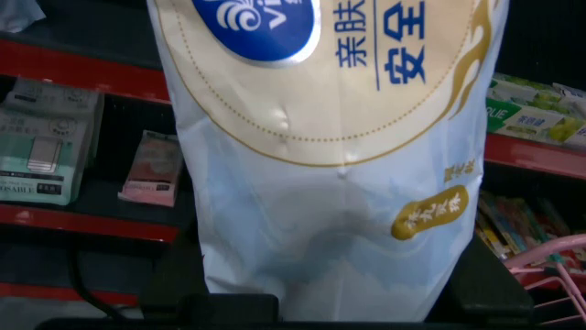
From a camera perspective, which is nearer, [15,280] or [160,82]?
[160,82]

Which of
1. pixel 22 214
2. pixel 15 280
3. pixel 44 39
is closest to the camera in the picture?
pixel 44 39

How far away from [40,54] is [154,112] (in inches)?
17.72

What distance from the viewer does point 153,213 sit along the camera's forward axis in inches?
26.83

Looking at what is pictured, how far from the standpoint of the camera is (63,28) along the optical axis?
1.225ft

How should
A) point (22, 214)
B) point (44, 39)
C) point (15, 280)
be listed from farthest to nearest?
1. point (15, 280)
2. point (22, 214)
3. point (44, 39)

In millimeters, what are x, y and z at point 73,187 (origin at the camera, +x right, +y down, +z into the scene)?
(-475, 48, 653)

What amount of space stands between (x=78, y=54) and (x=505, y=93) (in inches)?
22.28

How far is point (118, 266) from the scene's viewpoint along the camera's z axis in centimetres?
96.5

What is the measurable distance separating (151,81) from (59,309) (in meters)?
1.00

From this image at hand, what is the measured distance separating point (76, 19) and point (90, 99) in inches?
14.37

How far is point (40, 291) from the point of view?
91.7cm

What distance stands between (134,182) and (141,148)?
0.10m

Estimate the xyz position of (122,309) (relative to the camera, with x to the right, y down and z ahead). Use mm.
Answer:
(-552, 474, 979)

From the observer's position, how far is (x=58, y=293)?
0.92m

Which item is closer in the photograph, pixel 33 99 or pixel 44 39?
pixel 44 39

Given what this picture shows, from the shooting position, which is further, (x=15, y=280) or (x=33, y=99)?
(x=15, y=280)

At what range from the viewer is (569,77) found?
0.54 m

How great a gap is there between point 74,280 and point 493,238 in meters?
1.24

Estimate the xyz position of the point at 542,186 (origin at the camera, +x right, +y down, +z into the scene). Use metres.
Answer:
(0.824, 0.069, 0.962)

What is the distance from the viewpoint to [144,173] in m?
0.71

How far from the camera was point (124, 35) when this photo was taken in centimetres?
38.7

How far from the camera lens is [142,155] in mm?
736
